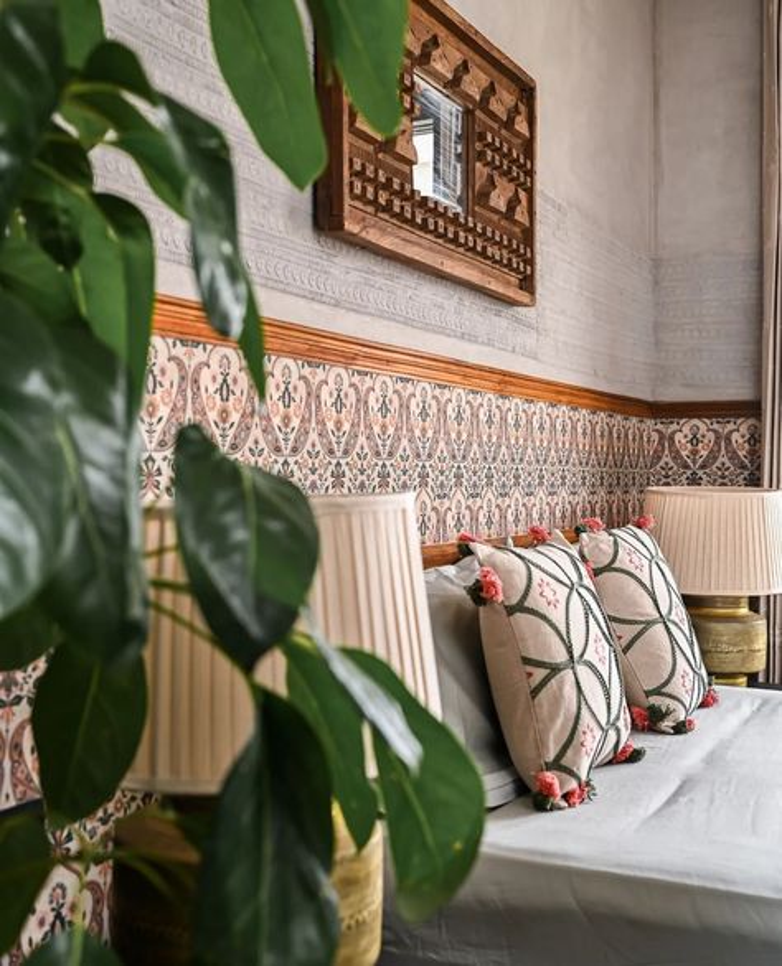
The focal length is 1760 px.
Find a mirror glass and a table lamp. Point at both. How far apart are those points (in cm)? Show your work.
Mirror glass: pixel (438, 145), depth ≈ 331.9 cm
Table lamp: pixel (225, 711), depth ≈ 199.5 cm
Difference in the image plane ≈ 93.8 cm
Depth difference = 331.9 − 199.5 = 132.4 cm
Straight-line distance = √(difference in the image plane² + depth difference²) = √(93.8² + 132.4²) = 162.3 cm
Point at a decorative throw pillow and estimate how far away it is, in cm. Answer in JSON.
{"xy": [550, 670], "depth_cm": 282.0}
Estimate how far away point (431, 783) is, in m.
1.75
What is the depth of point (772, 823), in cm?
266.4
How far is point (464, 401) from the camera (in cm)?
345.5
